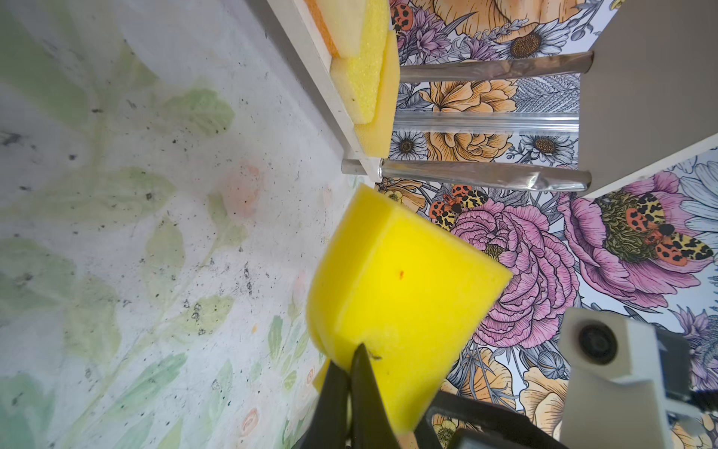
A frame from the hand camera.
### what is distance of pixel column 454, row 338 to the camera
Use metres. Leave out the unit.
0.102

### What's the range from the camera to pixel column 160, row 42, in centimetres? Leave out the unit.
13.8

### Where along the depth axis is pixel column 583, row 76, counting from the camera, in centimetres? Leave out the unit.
35.9

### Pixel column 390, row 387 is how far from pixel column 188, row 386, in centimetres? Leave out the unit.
16.4

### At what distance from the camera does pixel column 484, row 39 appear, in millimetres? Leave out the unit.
524

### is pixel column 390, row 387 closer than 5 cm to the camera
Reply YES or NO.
NO

